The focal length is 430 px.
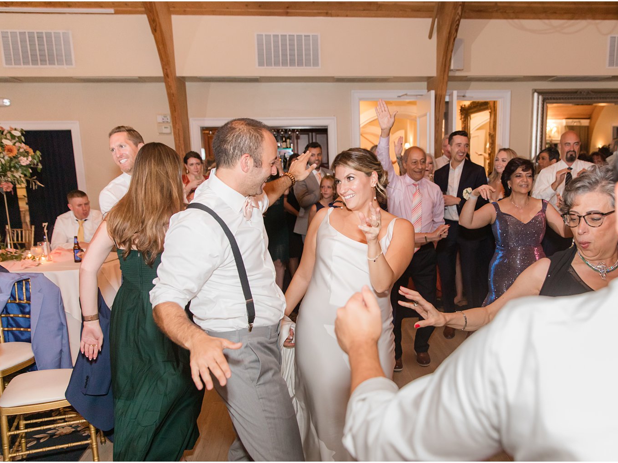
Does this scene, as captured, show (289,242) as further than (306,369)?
Yes

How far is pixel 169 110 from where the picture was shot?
21.5 ft

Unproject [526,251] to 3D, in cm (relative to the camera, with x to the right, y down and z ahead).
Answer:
(141, 13, 275)

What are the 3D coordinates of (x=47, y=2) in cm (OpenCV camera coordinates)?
(-348, -306, 576)

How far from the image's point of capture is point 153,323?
1.91m

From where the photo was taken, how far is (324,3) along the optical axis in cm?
595

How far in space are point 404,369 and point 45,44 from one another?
6.27 m

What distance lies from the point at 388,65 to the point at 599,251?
525 centimetres

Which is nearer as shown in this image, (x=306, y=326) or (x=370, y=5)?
(x=306, y=326)

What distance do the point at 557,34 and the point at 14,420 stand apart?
308 inches

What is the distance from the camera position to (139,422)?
1831 millimetres

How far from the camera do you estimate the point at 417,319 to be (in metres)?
4.28

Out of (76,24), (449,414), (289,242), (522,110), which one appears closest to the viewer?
(449,414)

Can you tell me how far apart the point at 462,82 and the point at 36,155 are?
19.7 ft

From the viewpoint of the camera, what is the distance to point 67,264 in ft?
10.5

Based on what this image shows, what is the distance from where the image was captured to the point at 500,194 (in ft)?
13.7

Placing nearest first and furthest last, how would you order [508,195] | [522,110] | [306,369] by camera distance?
[306,369], [508,195], [522,110]

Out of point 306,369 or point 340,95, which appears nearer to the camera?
point 306,369

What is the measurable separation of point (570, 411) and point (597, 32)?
25.7 feet

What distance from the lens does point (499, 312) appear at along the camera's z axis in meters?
0.62

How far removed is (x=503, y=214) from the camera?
2.85 meters

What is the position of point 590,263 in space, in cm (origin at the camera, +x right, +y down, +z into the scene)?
(109, 12, 164)

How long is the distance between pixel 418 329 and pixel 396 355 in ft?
1.06
